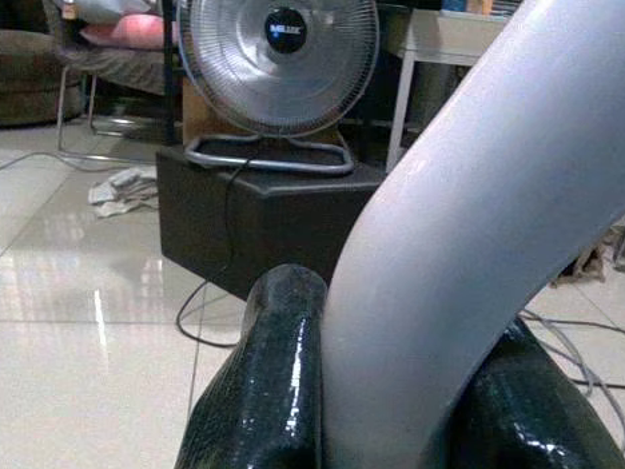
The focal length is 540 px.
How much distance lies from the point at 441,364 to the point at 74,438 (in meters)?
0.911

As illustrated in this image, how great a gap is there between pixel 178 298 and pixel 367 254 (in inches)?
45.52

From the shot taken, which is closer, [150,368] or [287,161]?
[150,368]

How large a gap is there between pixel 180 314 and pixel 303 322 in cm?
109.7

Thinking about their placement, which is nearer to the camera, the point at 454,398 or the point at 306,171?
the point at 454,398

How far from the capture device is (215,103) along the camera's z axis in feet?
3.642

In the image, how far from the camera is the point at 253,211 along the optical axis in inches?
43.02

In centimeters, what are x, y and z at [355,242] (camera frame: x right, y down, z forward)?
(0.6, 0.1, 7.0)

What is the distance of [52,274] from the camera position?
3.983 ft

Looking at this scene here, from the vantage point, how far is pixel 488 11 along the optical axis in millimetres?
1353

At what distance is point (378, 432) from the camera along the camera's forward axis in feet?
0.217

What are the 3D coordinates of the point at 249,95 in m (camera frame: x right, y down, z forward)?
(-0.126, -0.278, 1.106)

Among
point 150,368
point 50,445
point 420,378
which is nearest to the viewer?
point 420,378

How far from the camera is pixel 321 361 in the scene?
70 mm

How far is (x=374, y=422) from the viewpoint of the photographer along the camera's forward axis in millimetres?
66

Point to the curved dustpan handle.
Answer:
[533, 175]

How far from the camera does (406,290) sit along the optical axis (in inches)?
2.37

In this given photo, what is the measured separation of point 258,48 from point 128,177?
64.7cm
